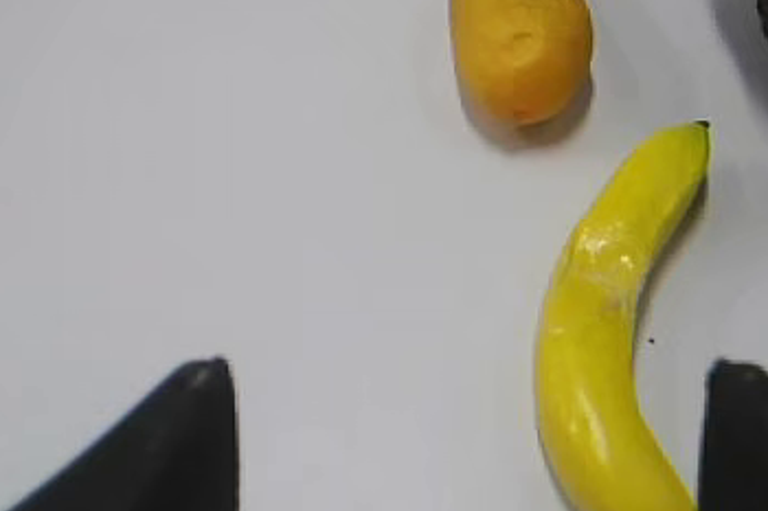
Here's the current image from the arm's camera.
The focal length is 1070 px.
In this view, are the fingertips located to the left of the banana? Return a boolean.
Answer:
True
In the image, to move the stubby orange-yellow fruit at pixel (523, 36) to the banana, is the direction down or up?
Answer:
Down
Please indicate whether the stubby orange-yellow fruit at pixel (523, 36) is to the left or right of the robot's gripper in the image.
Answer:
Right
